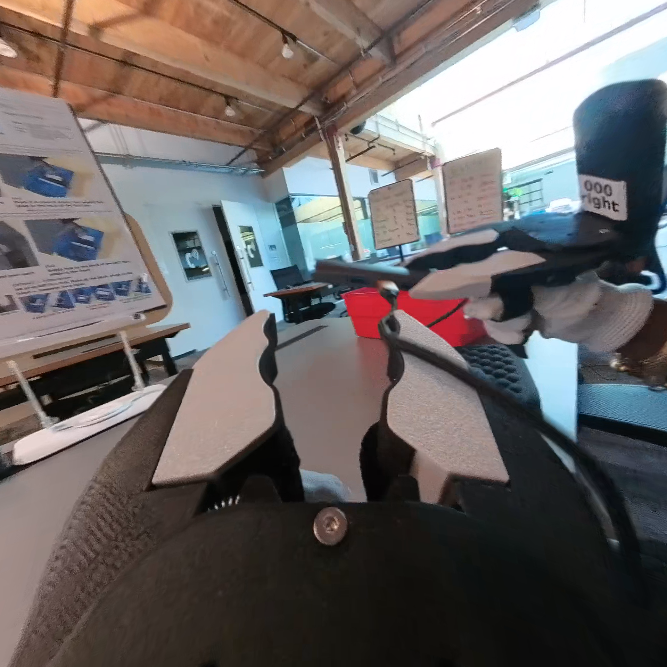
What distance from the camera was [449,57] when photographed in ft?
10.882

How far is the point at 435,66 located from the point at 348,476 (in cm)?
483.2

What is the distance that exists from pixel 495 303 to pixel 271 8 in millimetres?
4215

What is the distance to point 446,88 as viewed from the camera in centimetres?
447.3

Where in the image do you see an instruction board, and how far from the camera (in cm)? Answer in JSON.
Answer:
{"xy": [54, 231], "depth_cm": 47.1}

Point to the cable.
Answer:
(431, 356)

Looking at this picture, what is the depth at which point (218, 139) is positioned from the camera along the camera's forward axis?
445.1 centimetres

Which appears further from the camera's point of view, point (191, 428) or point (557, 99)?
point (557, 99)

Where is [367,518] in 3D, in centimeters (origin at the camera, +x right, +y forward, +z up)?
(0.6, 5.0, -3.3)

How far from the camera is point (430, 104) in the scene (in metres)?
4.912

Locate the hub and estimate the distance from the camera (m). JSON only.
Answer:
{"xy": [356, 276], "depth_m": 0.213}

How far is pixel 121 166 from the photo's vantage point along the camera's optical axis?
13.107 ft

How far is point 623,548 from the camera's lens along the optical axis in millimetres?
157

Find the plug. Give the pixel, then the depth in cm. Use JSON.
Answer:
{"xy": [387, 287], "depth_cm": 21.6}

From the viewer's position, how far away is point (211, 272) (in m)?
4.952

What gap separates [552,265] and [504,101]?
6.591m

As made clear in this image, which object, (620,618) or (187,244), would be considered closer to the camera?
(620,618)

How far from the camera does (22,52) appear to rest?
8.694 ft

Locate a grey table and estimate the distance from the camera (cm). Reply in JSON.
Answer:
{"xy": [325, 364], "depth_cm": 51.1}

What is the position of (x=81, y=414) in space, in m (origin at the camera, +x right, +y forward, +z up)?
(-0.487, 0.542, -0.157)

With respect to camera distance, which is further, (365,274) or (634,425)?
(634,425)

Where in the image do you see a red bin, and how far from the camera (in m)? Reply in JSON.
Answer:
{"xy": [364, 313], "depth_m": 0.587}

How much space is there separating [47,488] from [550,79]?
687.8 centimetres
